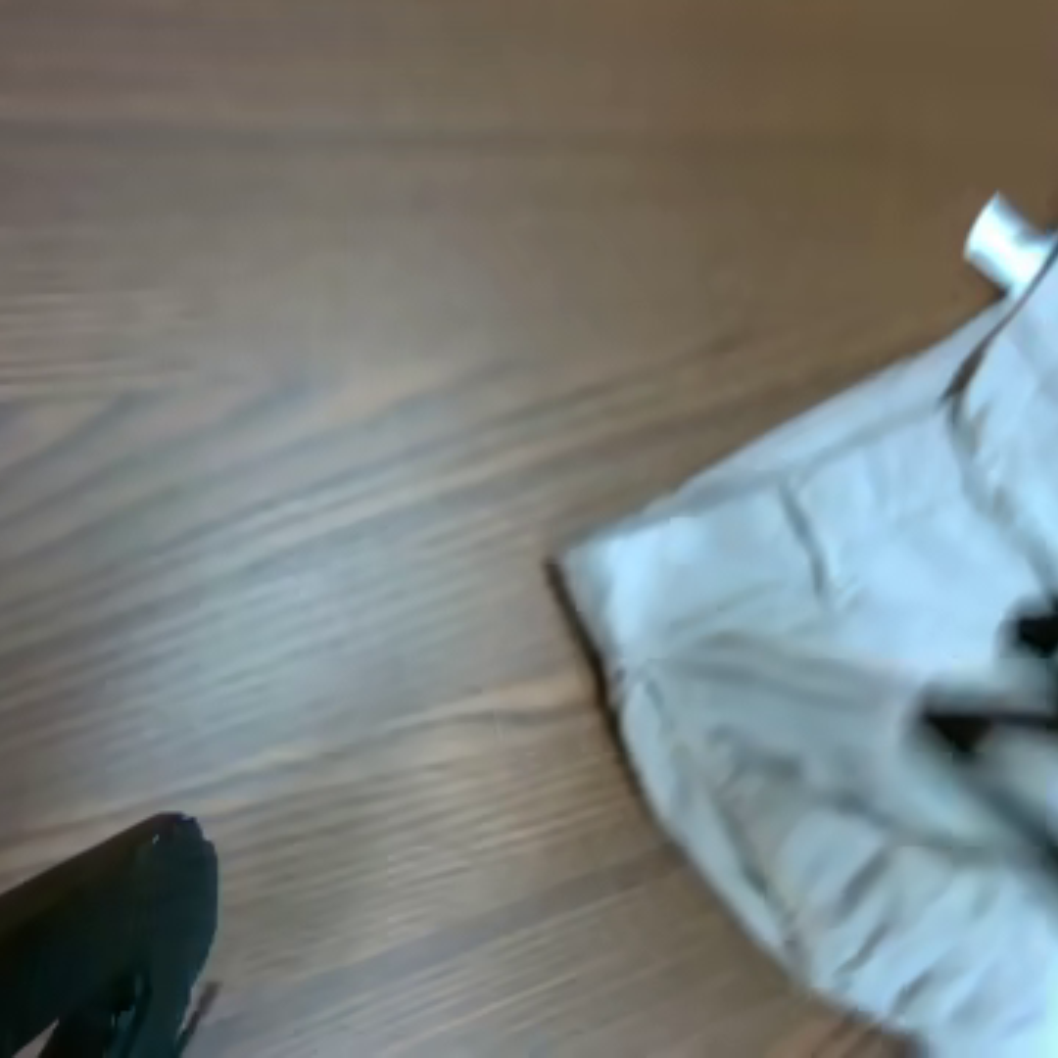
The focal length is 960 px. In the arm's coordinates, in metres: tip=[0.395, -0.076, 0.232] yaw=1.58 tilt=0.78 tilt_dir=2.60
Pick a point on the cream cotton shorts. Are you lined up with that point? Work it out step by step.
Cream cotton shorts: pixel (847, 650)
Going straight down, the gripper lands at: (316, 756)
Gap right in the picture ≈ 0.213 m
Gap up in the picture ≈ 0.043 m
Picture right, in the arm's axes = (cos(yaw), sin(yaw)) = (cos(1.58), sin(1.58)) = (-0.009, 1.000)
Picture up, in the arm's axes = (-sin(yaw), cos(yaw)) = (-1.000, -0.009)
Move = gap right × picture right + gap up × picture up = 0.213 × (-0.009, 1.000) + 0.043 × (-1.000, -0.009) = (-0.045, 0.213) m
New position = tip + move = (0.395, -0.076) + (-0.045, 0.213) = (0.350, 0.137) m
Distance to move = √((-0.045)² + 0.213²) = 0.218 m
Lined up (within 0.02 m)? 0.218 ≥ 0.02, so no
